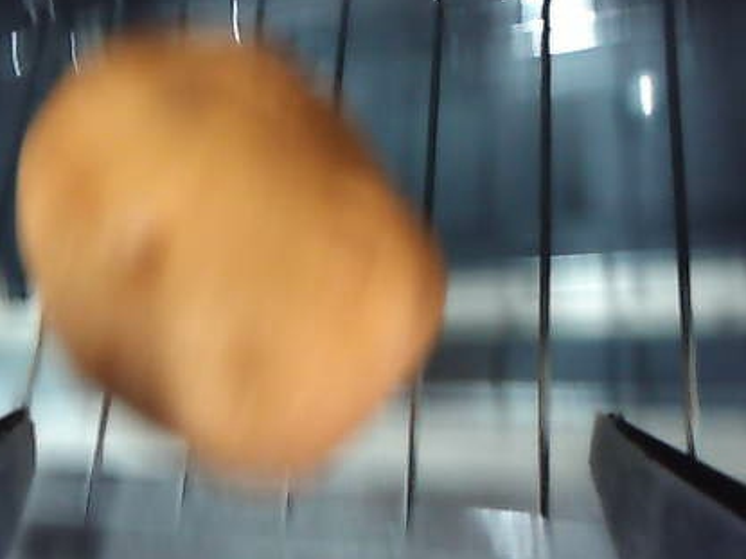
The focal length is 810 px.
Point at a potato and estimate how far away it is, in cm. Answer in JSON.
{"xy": [227, 250], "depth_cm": 10.2}
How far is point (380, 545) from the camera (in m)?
0.221
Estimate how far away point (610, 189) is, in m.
0.220
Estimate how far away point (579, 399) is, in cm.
21.4
